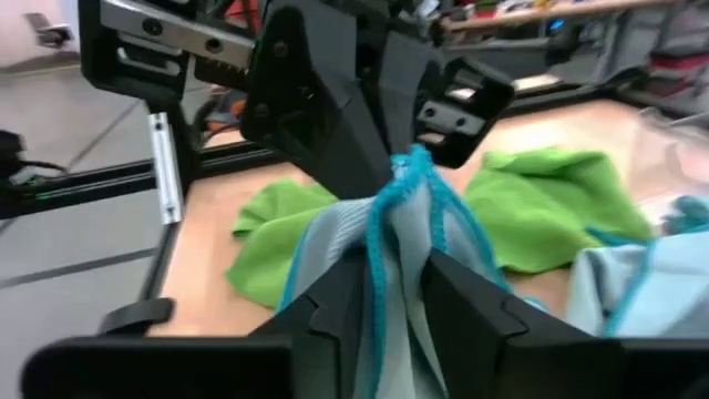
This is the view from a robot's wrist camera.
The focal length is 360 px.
Give me the range from the camera to the green towel seen at (543, 193).

It's 0.346 m away.

Checking alignment with the green towel seen at (543, 193): does the arm go left or right?

It's right for the green towel seen at (543, 193).

